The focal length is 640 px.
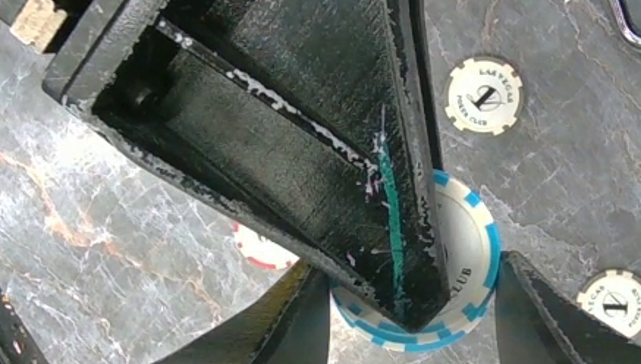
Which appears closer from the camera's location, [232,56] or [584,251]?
[232,56]

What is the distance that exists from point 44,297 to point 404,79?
30.1cm

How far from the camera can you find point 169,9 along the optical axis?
11.3 cm

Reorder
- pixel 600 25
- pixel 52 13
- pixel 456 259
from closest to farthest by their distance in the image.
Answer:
pixel 52 13, pixel 456 259, pixel 600 25

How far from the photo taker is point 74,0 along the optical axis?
11.9 centimetres

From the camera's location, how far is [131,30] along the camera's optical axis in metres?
0.11

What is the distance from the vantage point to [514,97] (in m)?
0.30

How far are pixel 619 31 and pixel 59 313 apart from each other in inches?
12.75

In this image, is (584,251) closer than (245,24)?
No

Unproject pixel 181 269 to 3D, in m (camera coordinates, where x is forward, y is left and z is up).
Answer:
(0.345, 0.071, -0.046)

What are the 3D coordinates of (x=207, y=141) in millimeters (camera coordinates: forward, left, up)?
(129, 21, 8)

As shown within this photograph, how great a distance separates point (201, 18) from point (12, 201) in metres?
0.27

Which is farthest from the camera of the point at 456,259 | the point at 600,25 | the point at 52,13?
the point at 600,25

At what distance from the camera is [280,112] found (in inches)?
4.82

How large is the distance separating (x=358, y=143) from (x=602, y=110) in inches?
8.77

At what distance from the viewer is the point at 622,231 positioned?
0.994ft

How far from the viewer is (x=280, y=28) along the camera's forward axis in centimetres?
12.1

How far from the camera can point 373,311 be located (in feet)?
0.46

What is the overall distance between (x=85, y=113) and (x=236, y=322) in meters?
0.04

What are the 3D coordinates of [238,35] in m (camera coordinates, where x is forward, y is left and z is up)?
(0.123, 0.015, 0.027)

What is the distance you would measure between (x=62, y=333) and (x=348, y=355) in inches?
6.01

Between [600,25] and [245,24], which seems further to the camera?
[600,25]

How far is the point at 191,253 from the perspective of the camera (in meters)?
0.34
